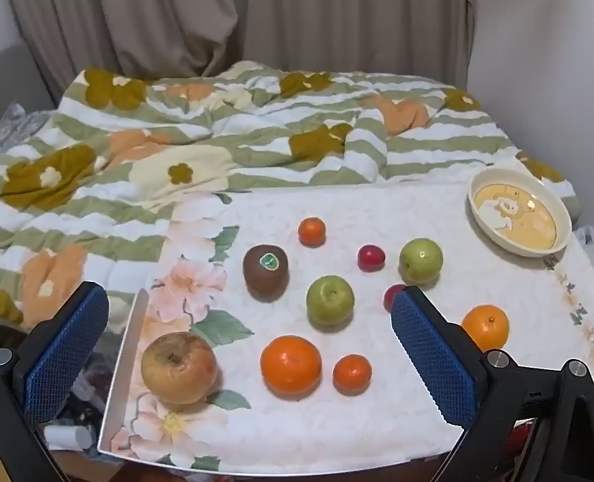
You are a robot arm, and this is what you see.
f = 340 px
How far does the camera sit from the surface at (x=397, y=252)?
437 millimeters
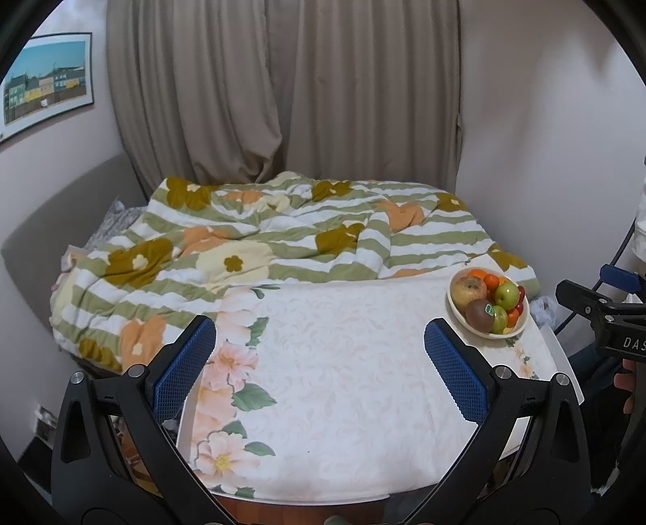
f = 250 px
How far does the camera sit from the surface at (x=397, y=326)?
421 millimeters
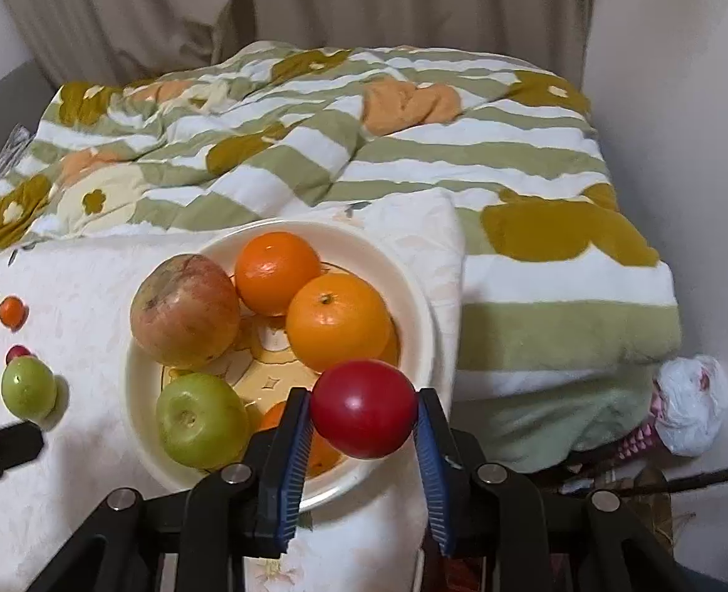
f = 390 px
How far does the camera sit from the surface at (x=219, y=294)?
209 millimeters
